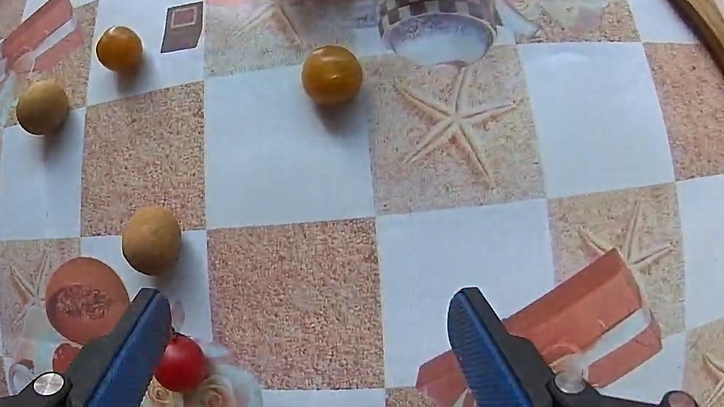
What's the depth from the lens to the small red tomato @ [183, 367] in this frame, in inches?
About 5.7 inches.
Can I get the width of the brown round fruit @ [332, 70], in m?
About 0.022 metres.
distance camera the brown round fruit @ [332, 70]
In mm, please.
About 149 millimetres.
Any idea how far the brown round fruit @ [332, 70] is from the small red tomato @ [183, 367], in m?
About 0.120 metres.
